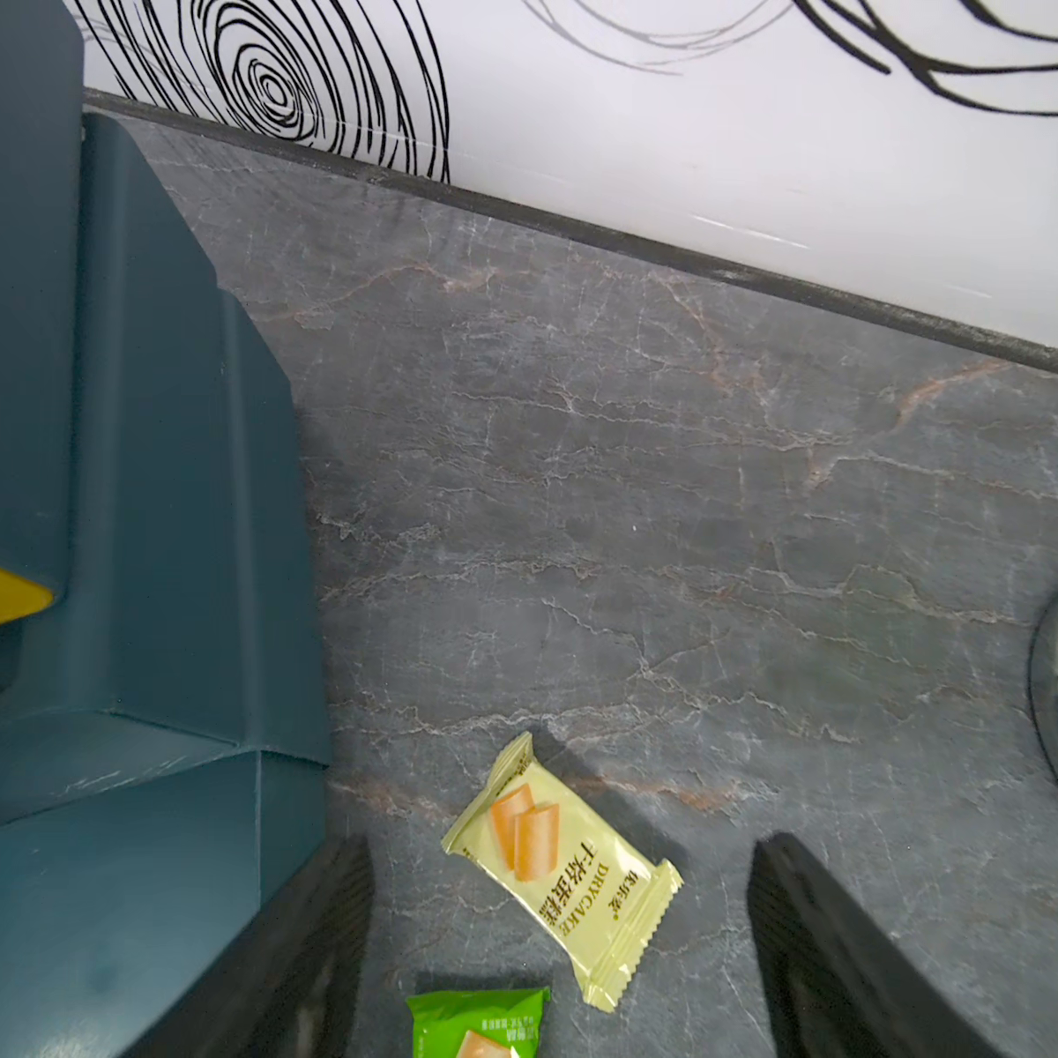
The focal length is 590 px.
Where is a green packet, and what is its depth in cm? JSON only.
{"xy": [461, 1023], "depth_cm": 21.4}
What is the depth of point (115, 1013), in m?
0.227
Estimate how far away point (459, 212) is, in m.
0.403
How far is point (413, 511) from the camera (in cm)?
31.3
